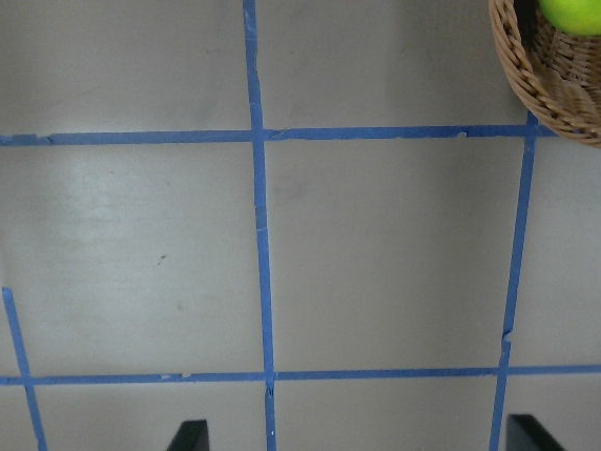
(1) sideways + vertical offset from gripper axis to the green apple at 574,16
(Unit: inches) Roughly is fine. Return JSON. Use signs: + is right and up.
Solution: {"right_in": 6, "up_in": 8}
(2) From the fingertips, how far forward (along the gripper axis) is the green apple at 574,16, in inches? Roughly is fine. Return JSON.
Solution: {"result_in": 8}
